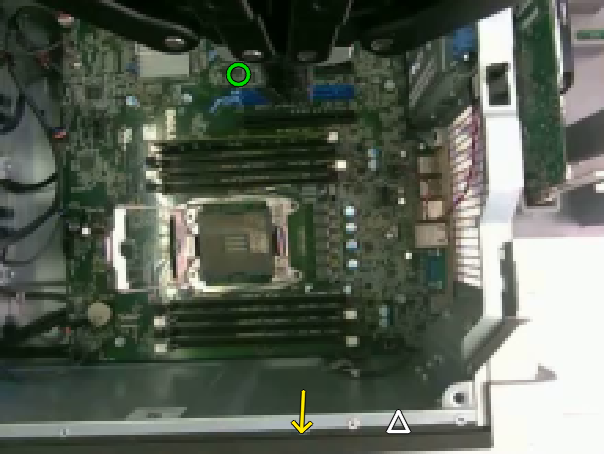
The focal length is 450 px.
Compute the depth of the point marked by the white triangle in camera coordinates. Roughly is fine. Roughly 21 centimeters.
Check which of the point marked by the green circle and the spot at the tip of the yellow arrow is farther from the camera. The point marked by the green circle.
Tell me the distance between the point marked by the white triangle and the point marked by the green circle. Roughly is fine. Roughly 28 centimeters.
